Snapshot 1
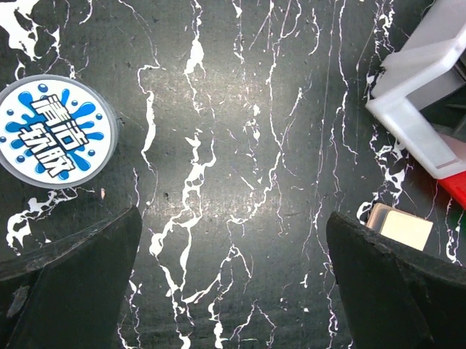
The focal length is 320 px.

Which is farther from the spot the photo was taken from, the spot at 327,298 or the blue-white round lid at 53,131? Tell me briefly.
The spot at 327,298 is deeper.
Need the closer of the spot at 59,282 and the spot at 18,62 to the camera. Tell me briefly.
It looks like the spot at 59,282 is nearer.
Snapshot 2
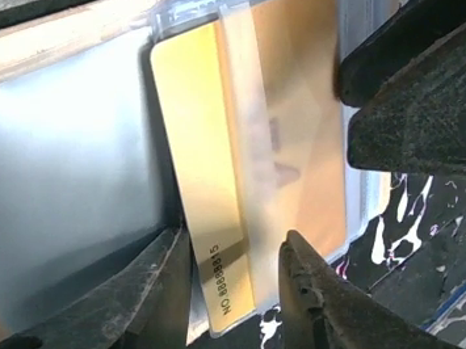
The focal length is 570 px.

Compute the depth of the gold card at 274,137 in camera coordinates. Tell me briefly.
About 15.2 cm.
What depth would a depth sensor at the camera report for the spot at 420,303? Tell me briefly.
Roughly 30.0 cm from the viewpoint.
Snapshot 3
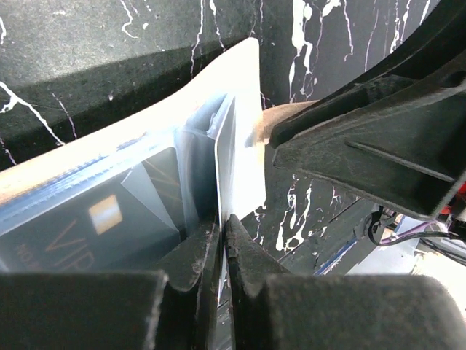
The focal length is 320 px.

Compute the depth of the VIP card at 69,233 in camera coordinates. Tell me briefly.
The depth is 11.4 cm.
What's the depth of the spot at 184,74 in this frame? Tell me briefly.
Its depth is about 13.5 cm.
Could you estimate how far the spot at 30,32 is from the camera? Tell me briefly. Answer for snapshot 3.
9.3 cm, roughly.
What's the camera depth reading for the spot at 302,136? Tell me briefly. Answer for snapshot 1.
Maybe 29.9 cm.
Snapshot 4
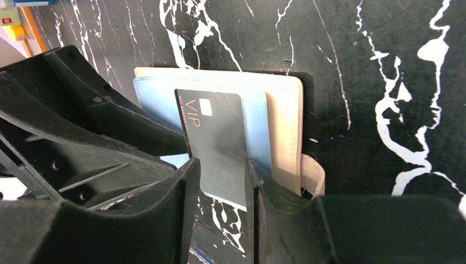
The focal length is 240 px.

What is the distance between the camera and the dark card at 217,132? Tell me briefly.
It's roughly 15.3 cm from the lens.
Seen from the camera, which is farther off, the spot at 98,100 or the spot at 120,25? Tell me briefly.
My answer is the spot at 120,25.
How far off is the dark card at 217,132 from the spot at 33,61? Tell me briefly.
About 13.4 cm apart.
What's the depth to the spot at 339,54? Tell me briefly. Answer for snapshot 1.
It's 29.5 cm away.
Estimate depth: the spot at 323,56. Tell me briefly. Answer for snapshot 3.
Close to 20.0 cm.
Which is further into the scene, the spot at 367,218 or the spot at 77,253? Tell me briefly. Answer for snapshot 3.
the spot at 367,218
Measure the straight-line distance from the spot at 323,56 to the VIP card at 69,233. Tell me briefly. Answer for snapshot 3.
The distance is about 17.5 cm.
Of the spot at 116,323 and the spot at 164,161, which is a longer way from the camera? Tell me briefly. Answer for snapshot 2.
Farther: the spot at 164,161
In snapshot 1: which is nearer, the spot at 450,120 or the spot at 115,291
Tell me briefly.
The closer one is the spot at 115,291.
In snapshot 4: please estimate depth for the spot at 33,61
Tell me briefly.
Estimated at 15.9 cm.
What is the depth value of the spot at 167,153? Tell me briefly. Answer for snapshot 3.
13.2 cm or so.
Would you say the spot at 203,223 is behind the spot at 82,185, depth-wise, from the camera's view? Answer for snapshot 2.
Yes
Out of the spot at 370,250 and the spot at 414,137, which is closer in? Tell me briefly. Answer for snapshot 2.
The spot at 414,137 is closer.
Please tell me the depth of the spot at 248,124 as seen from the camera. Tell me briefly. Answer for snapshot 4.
That's 13.1 cm.
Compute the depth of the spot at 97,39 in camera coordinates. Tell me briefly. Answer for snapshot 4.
26.3 cm.
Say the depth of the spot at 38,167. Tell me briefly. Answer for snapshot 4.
Close to 14.7 cm.
